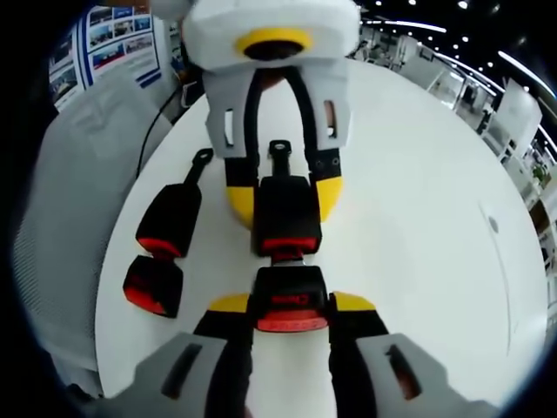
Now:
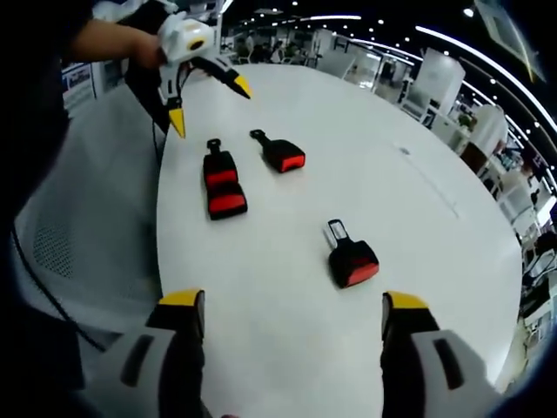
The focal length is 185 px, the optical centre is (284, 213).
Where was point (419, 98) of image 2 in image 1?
[499, 134]
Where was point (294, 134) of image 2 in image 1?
hidden
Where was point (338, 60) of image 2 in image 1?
[422, 72]
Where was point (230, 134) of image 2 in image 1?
hidden
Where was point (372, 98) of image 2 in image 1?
[459, 124]
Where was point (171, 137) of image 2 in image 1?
[174, 135]
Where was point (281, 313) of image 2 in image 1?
out of view
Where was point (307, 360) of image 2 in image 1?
out of view
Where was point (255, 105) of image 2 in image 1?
hidden
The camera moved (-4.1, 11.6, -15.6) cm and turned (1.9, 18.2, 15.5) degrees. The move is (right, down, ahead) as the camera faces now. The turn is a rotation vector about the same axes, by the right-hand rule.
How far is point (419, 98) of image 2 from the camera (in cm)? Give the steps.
Match in image 1: (499, 134)
Lens distortion: too large to triangulate
Depth: about 222.6 cm
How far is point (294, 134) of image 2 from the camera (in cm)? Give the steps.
Match in image 1: hidden, so can't triangulate
Depth: about 39.1 cm
